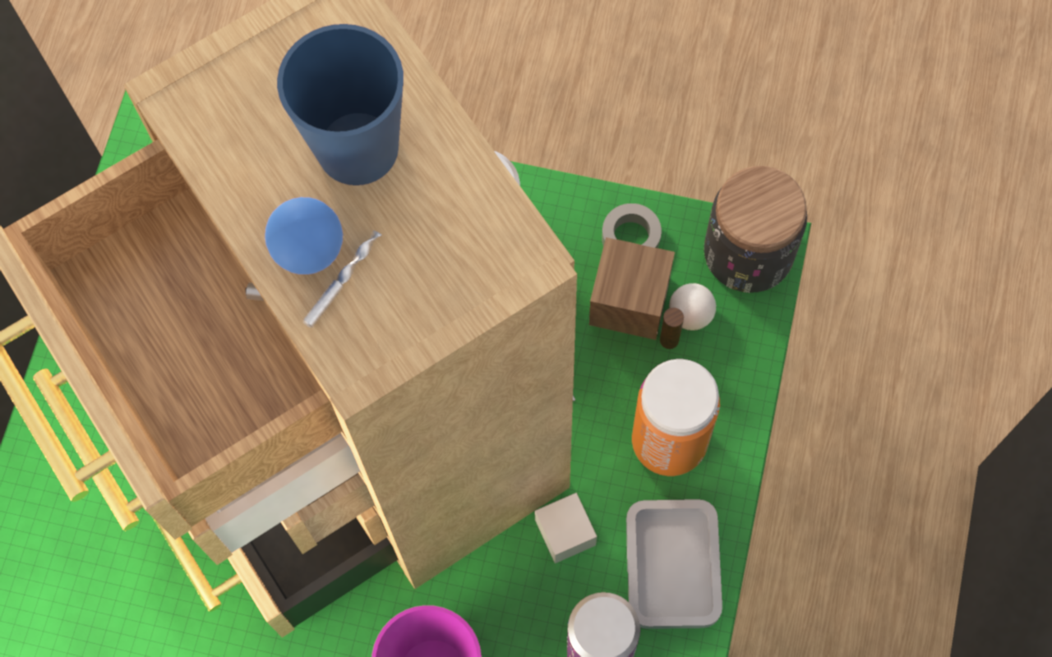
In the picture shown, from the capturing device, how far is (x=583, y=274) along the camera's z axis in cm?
146.0

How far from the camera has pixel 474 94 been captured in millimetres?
2221

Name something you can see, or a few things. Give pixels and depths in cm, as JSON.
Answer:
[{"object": "ball", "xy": [694, 305], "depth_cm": 140.7}]

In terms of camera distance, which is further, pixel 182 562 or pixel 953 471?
pixel 953 471

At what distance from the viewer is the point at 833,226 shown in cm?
214.9

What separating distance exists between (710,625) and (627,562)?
8.5 centimetres

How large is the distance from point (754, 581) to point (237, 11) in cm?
103.1

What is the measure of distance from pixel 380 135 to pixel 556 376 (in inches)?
10.04

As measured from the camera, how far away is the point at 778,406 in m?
2.068

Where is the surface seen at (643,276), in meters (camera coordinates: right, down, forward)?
(0.098, -0.044, 1.394)

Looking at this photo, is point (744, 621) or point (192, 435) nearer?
point (192, 435)

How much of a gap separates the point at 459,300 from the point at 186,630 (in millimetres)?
557

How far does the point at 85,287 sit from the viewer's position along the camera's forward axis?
103.6 cm

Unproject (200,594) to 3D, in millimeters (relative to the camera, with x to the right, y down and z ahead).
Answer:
(-256, 209, 1311)

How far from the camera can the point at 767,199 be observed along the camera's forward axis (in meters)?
1.369

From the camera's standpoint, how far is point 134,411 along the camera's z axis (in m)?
0.981

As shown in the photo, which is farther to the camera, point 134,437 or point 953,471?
point 953,471

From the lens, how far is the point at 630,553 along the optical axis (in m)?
1.362
